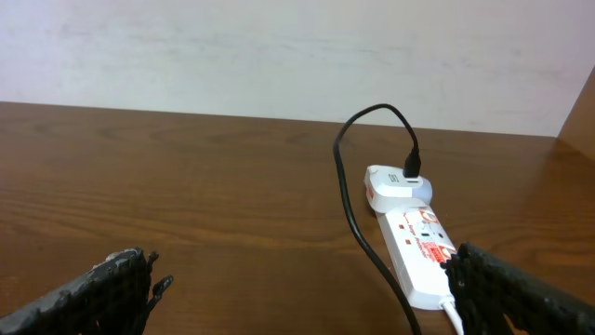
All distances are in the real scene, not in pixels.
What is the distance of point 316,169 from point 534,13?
47.4 cm

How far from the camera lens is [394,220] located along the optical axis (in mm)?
340

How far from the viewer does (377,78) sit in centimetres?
58.3

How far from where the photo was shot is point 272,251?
1.053 ft

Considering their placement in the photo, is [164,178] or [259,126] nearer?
[164,178]

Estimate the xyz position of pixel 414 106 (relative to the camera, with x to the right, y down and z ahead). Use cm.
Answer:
(24.3, -12.1, 61.3)

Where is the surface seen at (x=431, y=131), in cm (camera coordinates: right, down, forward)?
(28.5, -7.1, 62.6)

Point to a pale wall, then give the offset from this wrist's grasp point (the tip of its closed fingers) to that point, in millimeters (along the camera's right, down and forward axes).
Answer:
(278,46), offset (-30, -253, 458)

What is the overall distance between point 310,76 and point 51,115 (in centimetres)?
50.2

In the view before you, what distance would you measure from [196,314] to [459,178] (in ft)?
1.391

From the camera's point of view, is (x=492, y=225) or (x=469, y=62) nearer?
(x=492, y=225)

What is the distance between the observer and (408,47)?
55.4 cm

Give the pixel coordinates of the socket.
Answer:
(419, 251)

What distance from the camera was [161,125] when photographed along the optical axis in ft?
1.856

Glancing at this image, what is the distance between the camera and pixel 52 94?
596 mm

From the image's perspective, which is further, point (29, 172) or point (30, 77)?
point (30, 77)

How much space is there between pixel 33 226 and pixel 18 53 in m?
0.420

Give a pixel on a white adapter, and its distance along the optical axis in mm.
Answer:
(395, 182), 347 mm

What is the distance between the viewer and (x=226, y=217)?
1.190ft

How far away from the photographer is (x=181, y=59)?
56.2cm
